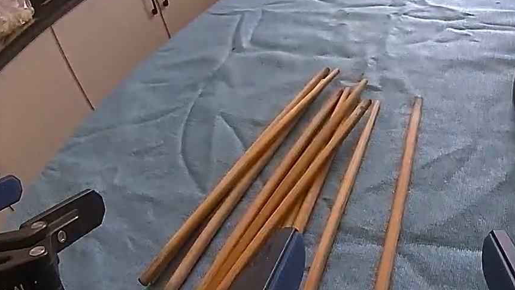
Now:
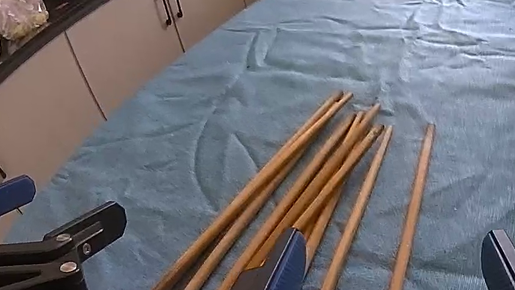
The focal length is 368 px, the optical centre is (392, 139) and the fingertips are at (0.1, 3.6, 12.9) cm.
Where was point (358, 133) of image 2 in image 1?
[345, 109]
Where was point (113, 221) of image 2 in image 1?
[90, 208]
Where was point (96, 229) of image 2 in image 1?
[72, 216]
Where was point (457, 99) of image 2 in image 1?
[445, 73]
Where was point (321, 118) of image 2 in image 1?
[307, 95]
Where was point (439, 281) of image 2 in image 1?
[431, 255]
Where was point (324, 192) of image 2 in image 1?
[312, 169]
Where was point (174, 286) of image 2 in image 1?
[164, 270]
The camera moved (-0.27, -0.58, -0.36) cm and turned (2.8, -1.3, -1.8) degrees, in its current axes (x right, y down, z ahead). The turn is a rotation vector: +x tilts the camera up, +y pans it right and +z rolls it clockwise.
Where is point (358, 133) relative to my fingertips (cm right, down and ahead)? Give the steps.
In image 1: (345, 109)
Lens distortion: small
Corrected for the turn = (345, 109) rotated by (-2.8, 1.3, 1.8) degrees = (354, 126)
Shift in y = 126 − 133 = -7 px, too small to triangulate
Depth by eye ≈ 30.1 cm
Right of the camera = (x − centre x) × depth ÷ focal length = (358 − 392) × 30.1 ÷ 368 = -2.8 cm
Down from the camera = (y − centre y) × depth ÷ focal length = (133 − 139) × 30.1 ÷ 368 = -0.5 cm
From the fingertips = (right, down, depth) − fingertips = (-2.8, -0.5, 30.1) − (0.1, 3.6, 12.9) = (-2.9, -4.1, 17.2) cm
Between the fingers? no
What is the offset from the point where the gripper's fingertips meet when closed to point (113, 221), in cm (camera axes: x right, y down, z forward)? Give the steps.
In image 1: (90, 208)
Lens distortion: noticeable, but triangulation still works here
Corrected for the turn = (90, 208) rotated by (-2.8, 1.3, 1.8) degrees = (99, 216)
Shift in x = 99 − 113 = -14 px
Pixels from centre = 99 − 392 = -293 px
Depth = (focal length × move right − pixels from centre × move ahead) ÷ shift = (368 × (-0.27) − (-293) × (-0.36)) ÷ (-14) = (-99.36 − 105.48) ÷ (-14) = -204.84 ÷ (-14) = 14.6 cm
Right of the camera ≈ -14.4 cm
Down from the camera ≈ 4.3 cm
From the fingertips = (right, down, depth) − fingertips = (-14.4, 4.3, 14.6) − (0.1, 3.6, 12.9) = (-14.5, 0.7, 1.7) cm
Between the fingers? no
